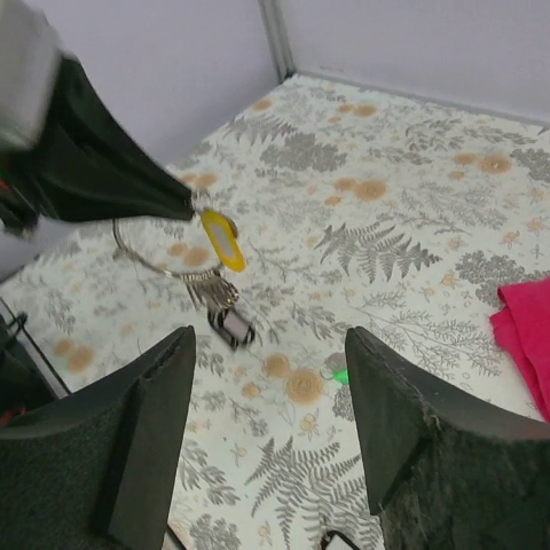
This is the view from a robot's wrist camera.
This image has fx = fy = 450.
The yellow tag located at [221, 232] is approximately 1.7 cm in width.
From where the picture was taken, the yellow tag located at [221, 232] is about 26.1 cm away.
